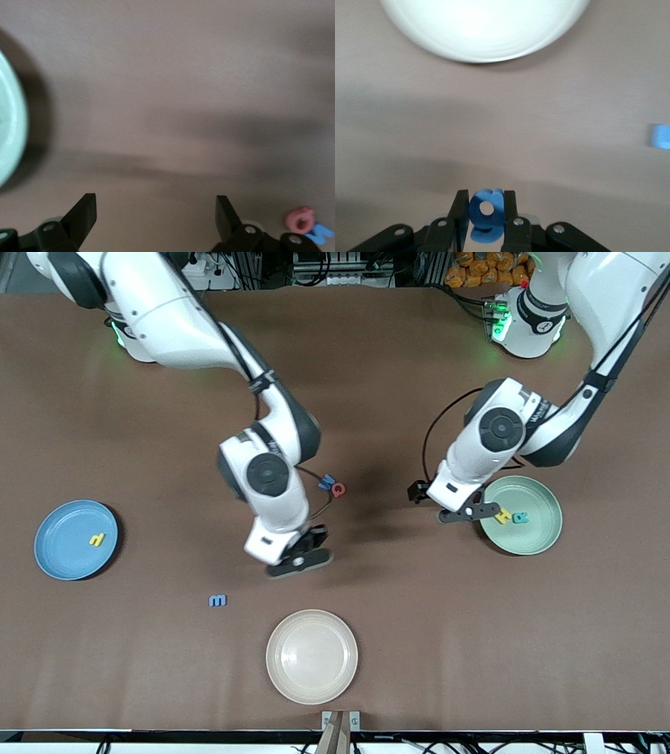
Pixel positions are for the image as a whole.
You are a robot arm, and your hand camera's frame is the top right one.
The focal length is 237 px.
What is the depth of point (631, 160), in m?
0.24
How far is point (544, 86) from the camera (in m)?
0.24
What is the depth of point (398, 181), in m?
0.24
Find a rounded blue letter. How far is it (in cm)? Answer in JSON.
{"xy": [487, 219], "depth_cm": 14.5}
